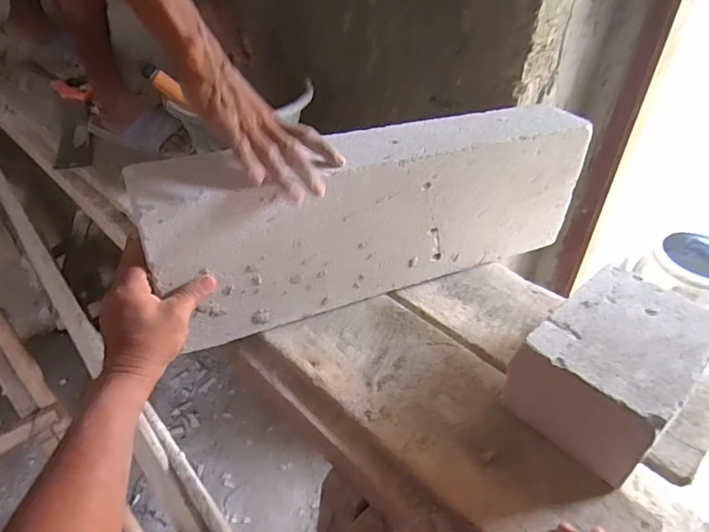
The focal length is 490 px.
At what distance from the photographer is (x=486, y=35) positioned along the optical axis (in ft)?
2.615

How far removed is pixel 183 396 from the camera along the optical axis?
1732 mm

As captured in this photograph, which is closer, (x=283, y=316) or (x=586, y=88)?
(x=283, y=316)

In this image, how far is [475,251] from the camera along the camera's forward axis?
0.686 metres

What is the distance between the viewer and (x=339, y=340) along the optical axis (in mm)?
590

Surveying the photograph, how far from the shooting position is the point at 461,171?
0.586 metres

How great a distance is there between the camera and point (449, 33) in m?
0.848

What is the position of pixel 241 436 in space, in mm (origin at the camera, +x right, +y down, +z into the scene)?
(-383, 578, 1641)

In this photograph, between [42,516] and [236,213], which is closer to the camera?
[42,516]

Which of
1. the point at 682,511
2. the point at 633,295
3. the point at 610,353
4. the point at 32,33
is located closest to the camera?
the point at 610,353

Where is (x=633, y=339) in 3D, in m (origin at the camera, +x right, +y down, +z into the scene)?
(0.272, 0.071, 0.473)

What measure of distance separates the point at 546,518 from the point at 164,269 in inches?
16.69

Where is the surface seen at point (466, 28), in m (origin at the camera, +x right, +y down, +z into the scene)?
(0.188, -0.399, 0.815)

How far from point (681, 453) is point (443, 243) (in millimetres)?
342

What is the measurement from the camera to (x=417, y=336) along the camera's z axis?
0.601 metres

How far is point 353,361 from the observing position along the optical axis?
56.4 cm

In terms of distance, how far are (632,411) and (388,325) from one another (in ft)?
0.925

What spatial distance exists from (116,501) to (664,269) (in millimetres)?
1827

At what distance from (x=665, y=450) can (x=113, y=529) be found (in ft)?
1.673

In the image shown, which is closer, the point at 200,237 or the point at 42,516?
the point at 42,516

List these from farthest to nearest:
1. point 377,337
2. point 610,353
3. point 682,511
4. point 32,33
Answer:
point 682,511, point 32,33, point 377,337, point 610,353

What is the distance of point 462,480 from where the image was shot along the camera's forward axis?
45.6 centimetres

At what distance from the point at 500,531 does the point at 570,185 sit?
47.5 cm
